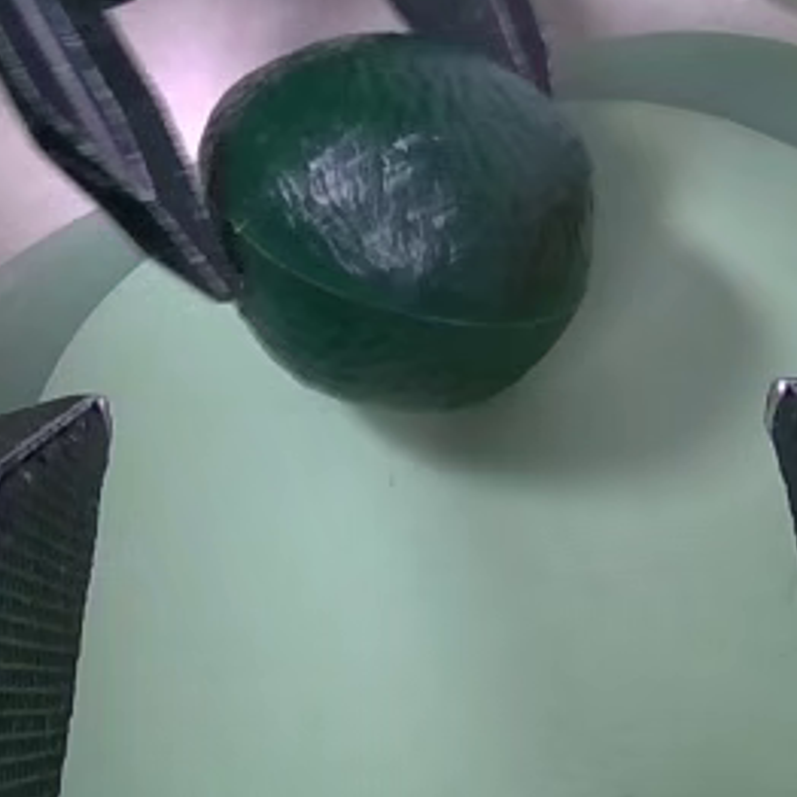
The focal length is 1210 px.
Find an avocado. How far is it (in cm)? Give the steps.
Pixel: (406, 211)
Edge pixels: (211, 222), (591, 222)
Apparent span = 591 - 211 = 380 px
Actual span ≈ 5.6 cm
Distance from the camera = focal length × actual span / apparent span = 1210 × 5.6 / 380 = 17.8 cm
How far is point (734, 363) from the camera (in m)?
0.188
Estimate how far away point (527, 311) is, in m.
0.169
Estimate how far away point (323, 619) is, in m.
0.177
